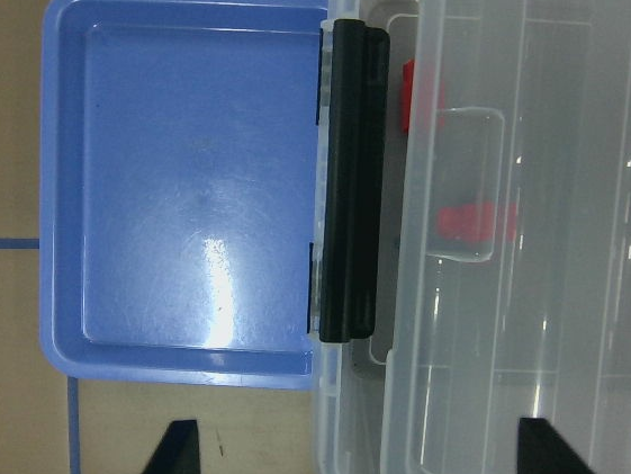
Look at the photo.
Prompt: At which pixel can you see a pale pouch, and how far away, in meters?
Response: can't see any pale pouch

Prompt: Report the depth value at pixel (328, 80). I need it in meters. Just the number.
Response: 0.291

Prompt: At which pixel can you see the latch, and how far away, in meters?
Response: (350, 178), 0.289 metres

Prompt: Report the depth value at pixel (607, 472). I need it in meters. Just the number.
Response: 0.470

